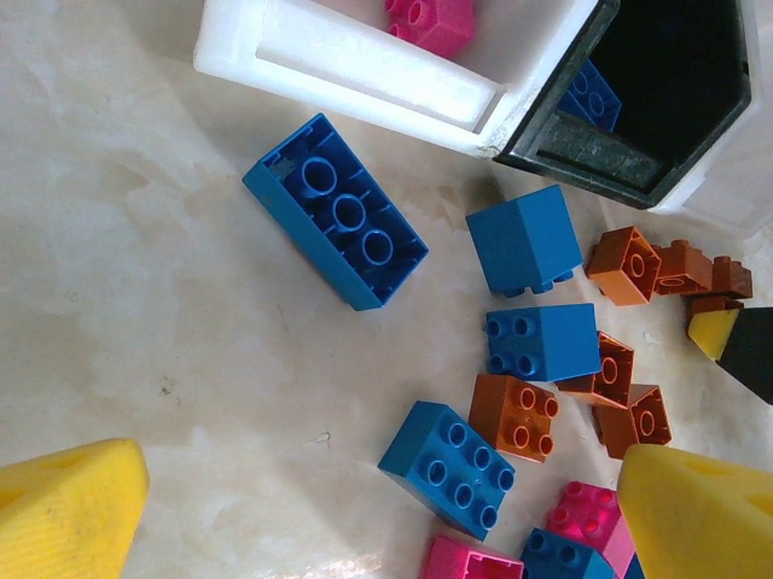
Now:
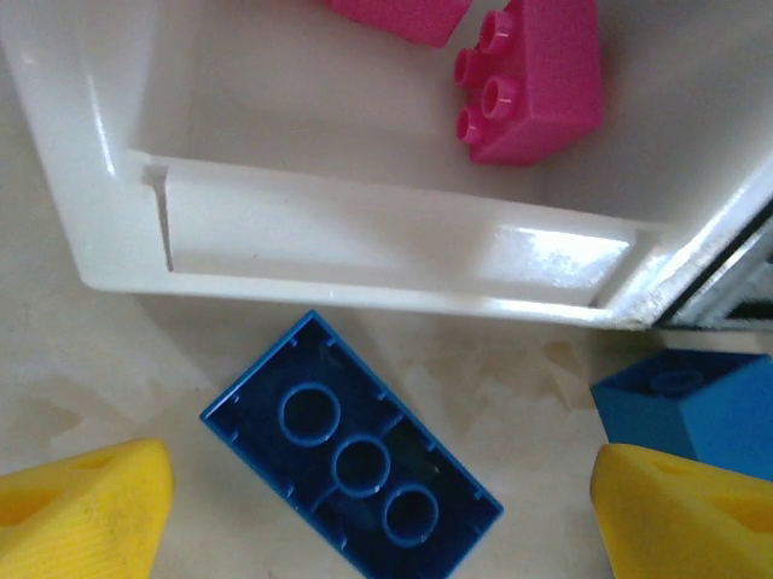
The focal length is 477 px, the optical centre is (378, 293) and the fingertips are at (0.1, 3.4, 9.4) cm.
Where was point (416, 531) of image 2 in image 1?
[380, 257]
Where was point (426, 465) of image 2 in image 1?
[384, 221]
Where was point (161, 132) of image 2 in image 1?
out of view
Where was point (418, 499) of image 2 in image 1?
[380, 241]
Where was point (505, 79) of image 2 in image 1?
[424, 1]
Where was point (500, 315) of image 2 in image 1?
[425, 136]
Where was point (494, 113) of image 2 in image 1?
[417, 22]
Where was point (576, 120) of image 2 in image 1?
[461, 32]
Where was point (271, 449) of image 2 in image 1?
[296, 195]
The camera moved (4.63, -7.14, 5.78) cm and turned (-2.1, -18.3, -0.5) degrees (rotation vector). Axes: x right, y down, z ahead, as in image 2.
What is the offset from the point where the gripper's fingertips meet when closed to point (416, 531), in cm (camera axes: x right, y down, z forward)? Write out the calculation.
Same point in image 1: (380, 257)
Lens distortion: small
With the camera's turn undone = (380, 257) rotated by (2.1, 18.3, 0.5) degrees = (539, 237)
Disparity in y = 237 - 531 = -294 px
Pixels from centre = 237 - 293 = -56 px
Depth = (focal length * move down - pixels from centre * move ahead) / disparity = (477 * (-7.14) - (-56) * 5.78) / (-294) = (-3405.78 - (-323.68)) / (-294) = -3082.1 / (-294) = 10.5 cm
Right of the camera = (x - centre x) * depth / focal length = (416 - 378) * 10.5 / 477 = 0.8 cm
Down from the camera = (y - centre y) * depth / focal length = (531 - 293) * 10.5 / 477 = 5.2 cm
Offset = (right, down, depth) - fingertips = (0.8, 5.2, 10.5) - (0.1, 3.4, 9.4) = (0.7, 1.8, 1.1) cm
Between the fingers? no
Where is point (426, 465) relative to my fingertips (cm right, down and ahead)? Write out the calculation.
Same point in image 1: (384, 221)
Lens distortion: small
With the camera's turn undone = (384, 221) rotated by (2.1, 18.3, 0.5) degrees = (544, 199)
Disparity in y = 199 - 465 = -266 px
Pixels from centre = 199 - 293 = -94 px
Depth = (focal length * move down - pixels from centre * move ahead) / disparity = (477 * (-7.14) - (-94) * 5.78) / (-266) = (-3405.78 - (-543.32)) / (-266) = -2862.46 / (-266) = 10.8 cm
Right of the camera = (x - centre x) * depth / focal length = (426 - 378) * 10.8 / 477 = 1.1 cm
Down from the camera = (y - centre y) * depth / focal length = (465 - 293) * 10.8 / 477 = 3.9 cm
Offset = (right, down, depth) - fingertips = (1.1, 3.9, 10.8) - (0.1, 3.4, 9.4) = (1.0, 0.5, 1.4) cm
Between the fingers? maybe
